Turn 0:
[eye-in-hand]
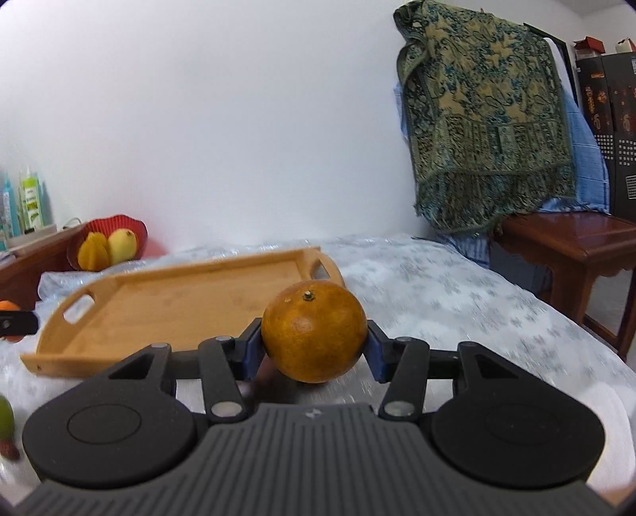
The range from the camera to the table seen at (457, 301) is 31.7 cm.
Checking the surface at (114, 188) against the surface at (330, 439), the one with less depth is the surface at (330, 439).
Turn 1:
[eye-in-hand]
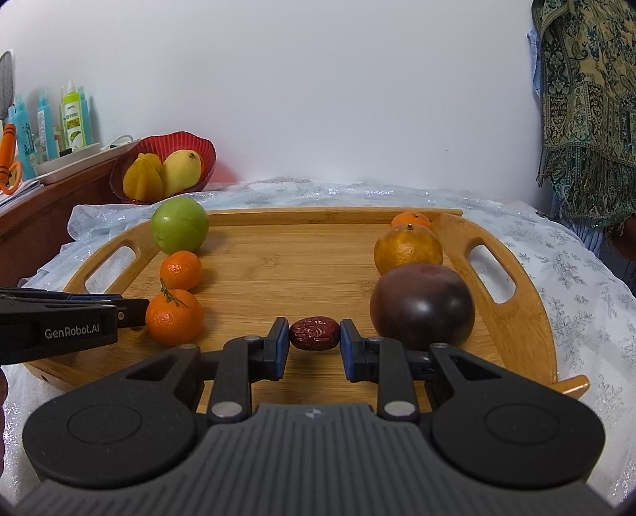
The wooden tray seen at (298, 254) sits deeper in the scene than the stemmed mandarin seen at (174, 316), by 10.9 cm.
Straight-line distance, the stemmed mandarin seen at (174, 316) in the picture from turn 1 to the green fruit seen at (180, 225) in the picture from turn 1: 11.4 cm.
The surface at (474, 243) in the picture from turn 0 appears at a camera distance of 64.7 cm.
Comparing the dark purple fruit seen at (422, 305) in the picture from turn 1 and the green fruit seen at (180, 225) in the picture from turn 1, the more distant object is the green fruit.
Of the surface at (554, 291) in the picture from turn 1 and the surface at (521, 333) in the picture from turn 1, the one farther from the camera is the surface at (554, 291) in the picture from turn 1.
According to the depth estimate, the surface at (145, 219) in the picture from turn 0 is 72.2 cm from the camera.
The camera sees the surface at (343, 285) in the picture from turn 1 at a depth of 23.4 cm.
